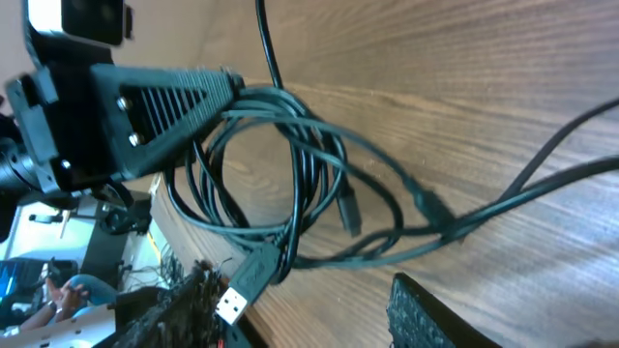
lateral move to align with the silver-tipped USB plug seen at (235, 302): 0.036 m to the left
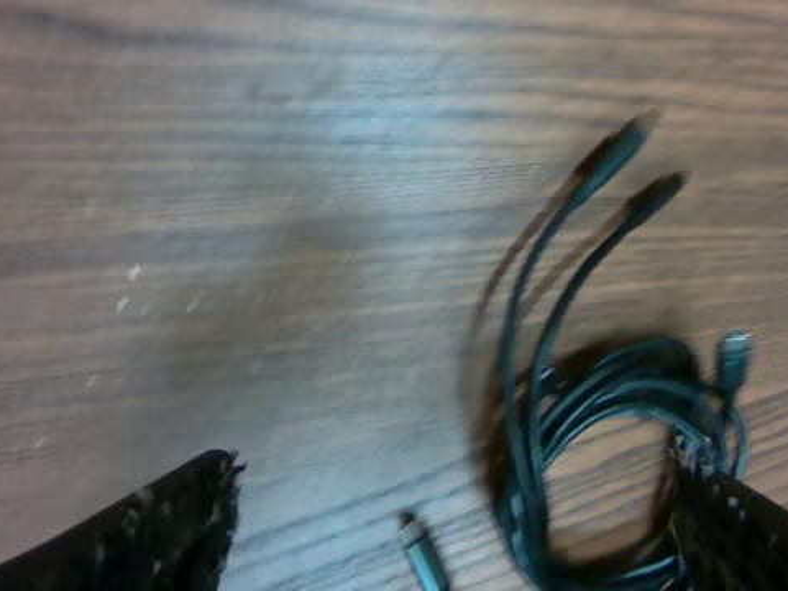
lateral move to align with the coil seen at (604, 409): 0.052 m to the right
